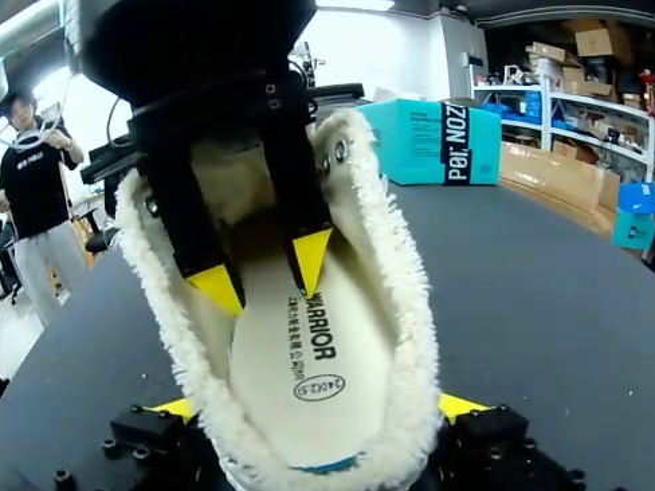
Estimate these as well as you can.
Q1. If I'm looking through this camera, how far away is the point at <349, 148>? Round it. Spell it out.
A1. ten centimetres

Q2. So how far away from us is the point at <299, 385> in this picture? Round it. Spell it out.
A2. eight centimetres

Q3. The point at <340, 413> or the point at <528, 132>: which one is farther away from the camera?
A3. the point at <528, 132>

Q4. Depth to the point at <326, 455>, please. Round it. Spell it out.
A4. six centimetres

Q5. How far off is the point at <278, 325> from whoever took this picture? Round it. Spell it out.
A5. twelve centimetres

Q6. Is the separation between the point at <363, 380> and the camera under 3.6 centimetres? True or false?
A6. false

